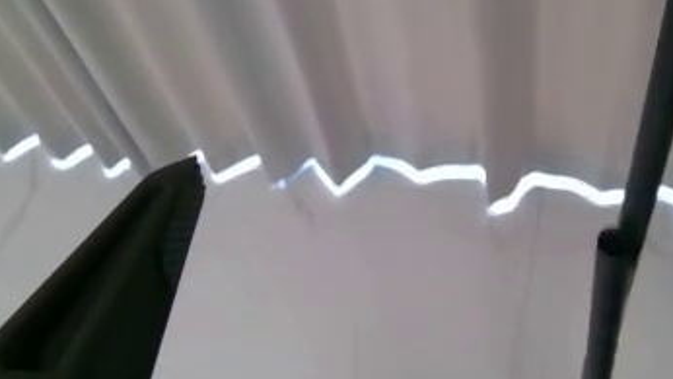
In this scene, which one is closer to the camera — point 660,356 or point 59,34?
point 660,356

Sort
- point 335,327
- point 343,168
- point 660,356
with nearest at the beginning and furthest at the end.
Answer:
point 660,356 < point 335,327 < point 343,168

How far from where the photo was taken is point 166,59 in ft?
4.792

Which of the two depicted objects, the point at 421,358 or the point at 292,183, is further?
the point at 292,183

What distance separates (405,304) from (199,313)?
0.462 meters

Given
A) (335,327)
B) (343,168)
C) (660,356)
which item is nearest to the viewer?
(660,356)

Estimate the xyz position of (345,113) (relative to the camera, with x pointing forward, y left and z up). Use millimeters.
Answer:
(1485, -24, 175)

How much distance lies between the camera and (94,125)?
1.715 m

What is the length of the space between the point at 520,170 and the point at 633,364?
0.493 m

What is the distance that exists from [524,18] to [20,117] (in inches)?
57.36

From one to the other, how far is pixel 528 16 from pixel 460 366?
26.78 inches

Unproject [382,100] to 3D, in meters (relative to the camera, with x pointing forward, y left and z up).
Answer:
(1.438, -0.107, 0.201)

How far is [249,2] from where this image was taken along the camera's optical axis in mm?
1293

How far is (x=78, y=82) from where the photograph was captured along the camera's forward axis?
5.119ft

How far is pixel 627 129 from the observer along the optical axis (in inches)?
48.61

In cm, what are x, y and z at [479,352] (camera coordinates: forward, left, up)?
(122.2, -28.3, -32.3)

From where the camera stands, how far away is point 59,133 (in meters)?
1.832

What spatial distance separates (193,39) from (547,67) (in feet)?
2.469

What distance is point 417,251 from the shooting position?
141.4 cm

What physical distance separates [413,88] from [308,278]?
48.5cm

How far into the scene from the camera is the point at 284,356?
4.313ft

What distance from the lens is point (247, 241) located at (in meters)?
1.542
